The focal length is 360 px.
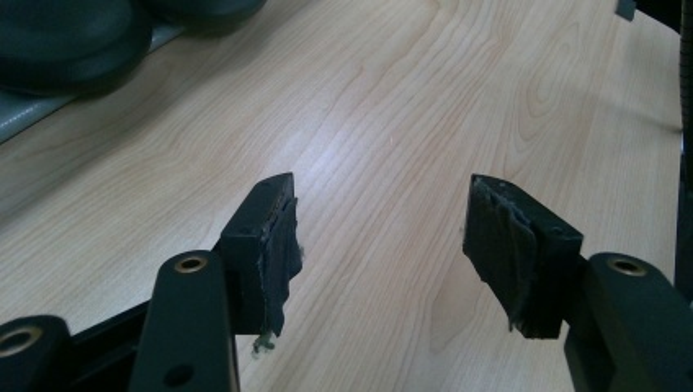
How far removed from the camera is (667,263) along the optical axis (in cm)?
24.1

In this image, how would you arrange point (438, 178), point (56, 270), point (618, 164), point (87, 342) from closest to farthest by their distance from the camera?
point (87, 342) → point (56, 270) → point (438, 178) → point (618, 164)

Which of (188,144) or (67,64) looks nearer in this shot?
(67,64)

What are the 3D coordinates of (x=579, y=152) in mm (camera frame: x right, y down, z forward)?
(180, -34, 273)

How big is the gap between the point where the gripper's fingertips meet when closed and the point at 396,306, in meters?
0.092

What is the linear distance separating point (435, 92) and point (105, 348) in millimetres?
255

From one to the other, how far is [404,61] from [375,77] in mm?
34

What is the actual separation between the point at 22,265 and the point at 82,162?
55 millimetres

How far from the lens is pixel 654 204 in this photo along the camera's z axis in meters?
0.265

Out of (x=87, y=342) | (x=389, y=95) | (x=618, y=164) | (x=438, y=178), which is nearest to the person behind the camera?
(x=87, y=342)

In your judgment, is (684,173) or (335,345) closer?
(335,345)

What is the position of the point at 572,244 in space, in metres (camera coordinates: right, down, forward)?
(0.045, 0.010, 0.070)

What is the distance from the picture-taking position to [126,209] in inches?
6.90

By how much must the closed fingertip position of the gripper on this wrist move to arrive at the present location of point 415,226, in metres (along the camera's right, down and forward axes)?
(0.031, 0.016, 0.097)

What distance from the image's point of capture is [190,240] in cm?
17.5

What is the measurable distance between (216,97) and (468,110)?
0.178 metres

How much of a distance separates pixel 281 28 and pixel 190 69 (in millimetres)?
77

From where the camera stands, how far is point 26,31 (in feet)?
0.547

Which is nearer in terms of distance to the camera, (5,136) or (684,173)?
(5,136)

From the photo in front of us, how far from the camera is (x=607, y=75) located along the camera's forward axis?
0.333 metres

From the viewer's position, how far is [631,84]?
1.106 feet

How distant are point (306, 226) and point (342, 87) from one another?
0.358 ft

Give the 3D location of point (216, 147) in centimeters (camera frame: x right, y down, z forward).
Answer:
(-7.5, -2.8, 20.4)

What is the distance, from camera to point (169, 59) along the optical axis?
226mm

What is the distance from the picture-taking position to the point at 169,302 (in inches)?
2.35

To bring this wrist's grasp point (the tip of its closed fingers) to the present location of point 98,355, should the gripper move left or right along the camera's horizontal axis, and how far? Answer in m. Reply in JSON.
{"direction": "left", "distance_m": 0.054}

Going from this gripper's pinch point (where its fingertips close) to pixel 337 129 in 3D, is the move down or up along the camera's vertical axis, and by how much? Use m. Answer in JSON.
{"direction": "up", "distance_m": 0.045}
